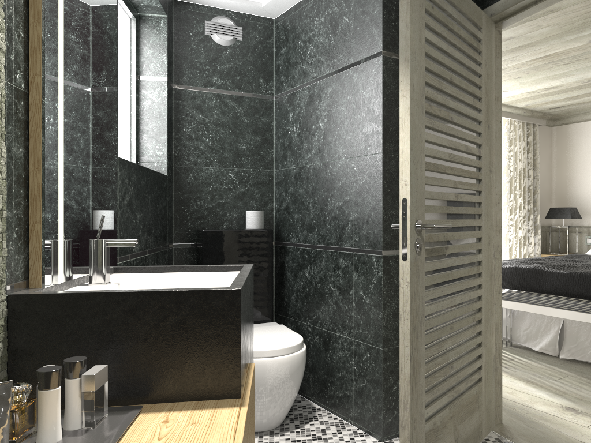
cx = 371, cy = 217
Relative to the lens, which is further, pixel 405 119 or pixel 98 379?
pixel 405 119

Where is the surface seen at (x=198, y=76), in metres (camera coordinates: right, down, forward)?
(-1.24, -1.02, 3.63)

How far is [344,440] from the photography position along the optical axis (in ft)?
9.37

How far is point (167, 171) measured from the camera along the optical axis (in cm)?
338

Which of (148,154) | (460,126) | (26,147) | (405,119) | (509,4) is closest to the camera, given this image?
(26,147)

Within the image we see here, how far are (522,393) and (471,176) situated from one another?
182cm

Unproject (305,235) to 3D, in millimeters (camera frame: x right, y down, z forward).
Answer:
(-462, 121, 3521)

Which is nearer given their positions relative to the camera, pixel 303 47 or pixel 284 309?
pixel 303 47

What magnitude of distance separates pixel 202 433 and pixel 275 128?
2933 millimetres

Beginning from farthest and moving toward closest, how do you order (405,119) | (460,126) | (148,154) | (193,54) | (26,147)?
(193,54)
(148,154)
(460,126)
(405,119)
(26,147)

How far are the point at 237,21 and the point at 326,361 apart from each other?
2.55 metres

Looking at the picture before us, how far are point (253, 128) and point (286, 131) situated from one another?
28 centimetres

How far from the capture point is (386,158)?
2842 mm

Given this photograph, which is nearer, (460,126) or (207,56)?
(460,126)

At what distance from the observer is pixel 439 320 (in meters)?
2.38

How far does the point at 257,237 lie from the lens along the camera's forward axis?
3.59 metres

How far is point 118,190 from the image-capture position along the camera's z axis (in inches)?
92.0

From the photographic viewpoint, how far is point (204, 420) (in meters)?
1.32

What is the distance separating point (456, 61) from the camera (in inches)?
102

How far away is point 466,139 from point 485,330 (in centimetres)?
109

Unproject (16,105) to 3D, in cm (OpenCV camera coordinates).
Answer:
(-100, -32, 142)

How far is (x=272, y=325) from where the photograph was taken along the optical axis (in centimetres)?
338

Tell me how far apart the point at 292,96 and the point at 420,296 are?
205cm
